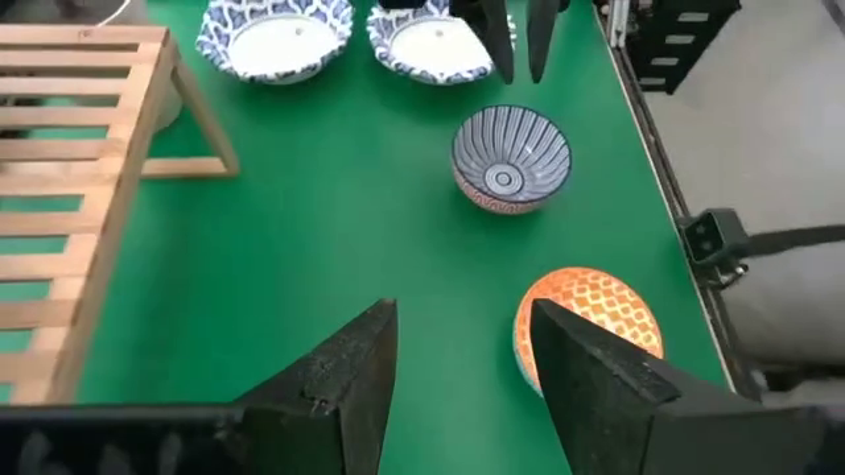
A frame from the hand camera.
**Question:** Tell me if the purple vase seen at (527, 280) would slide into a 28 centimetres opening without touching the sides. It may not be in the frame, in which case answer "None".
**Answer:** None

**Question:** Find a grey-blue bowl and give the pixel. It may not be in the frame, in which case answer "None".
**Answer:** (511, 158)

